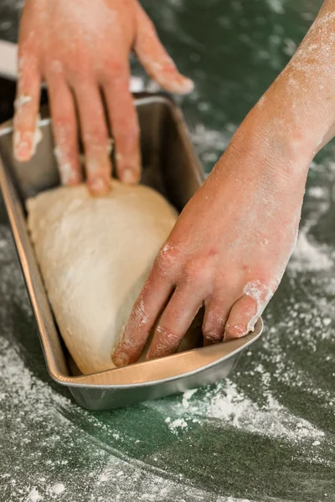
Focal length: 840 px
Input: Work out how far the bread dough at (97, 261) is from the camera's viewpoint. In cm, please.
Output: Approximately 59.7 centimeters.
